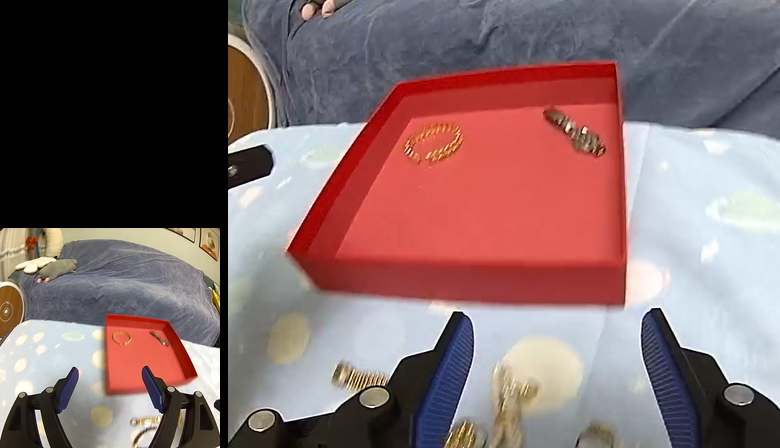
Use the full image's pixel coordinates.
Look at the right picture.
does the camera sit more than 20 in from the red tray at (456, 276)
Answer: Nope.
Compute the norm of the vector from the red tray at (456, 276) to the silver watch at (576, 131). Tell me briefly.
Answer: ~7.5 in
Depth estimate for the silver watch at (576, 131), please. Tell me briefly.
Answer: Around 14.2 in.
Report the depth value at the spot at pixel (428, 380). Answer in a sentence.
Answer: It's about 3.4 in away.
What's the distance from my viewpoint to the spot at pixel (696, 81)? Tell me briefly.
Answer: Around 26.5 in.
